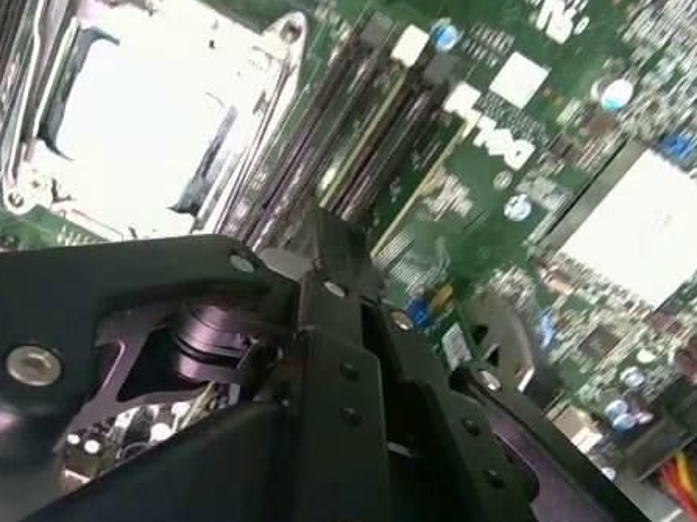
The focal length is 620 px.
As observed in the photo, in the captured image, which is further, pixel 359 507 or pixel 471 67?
pixel 471 67

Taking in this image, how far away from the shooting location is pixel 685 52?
0.631ft

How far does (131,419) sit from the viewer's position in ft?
0.82

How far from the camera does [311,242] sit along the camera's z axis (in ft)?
0.51

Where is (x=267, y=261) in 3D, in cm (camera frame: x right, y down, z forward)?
(-1.8, 0.0, 13.7)

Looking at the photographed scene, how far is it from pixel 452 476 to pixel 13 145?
0.573 feet

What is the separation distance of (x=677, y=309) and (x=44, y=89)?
229 mm

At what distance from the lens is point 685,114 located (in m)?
0.20

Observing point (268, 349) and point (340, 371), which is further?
point (268, 349)

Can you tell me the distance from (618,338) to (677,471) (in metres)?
0.05

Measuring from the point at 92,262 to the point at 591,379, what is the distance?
21.1 centimetres

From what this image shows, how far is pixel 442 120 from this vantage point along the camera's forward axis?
18.0 cm

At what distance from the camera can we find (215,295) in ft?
0.36

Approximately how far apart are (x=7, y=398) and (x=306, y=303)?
0.205 ft

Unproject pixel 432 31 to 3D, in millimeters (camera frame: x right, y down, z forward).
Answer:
(24, -66, 183)

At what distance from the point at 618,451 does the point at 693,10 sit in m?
0.17

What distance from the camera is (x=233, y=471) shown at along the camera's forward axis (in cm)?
7.4

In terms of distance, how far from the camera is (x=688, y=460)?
0.771 ft

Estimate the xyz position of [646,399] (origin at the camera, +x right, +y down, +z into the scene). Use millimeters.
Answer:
(116, 54, 251)

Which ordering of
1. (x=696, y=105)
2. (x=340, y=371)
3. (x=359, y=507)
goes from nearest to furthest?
(x=359, y=507) < (x=340, y=371) < (x=696, y=105)

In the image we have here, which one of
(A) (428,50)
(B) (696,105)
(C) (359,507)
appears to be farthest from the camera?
(B) (696,105)

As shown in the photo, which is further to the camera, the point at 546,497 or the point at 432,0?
the point at 432,0

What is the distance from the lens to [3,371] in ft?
0.21
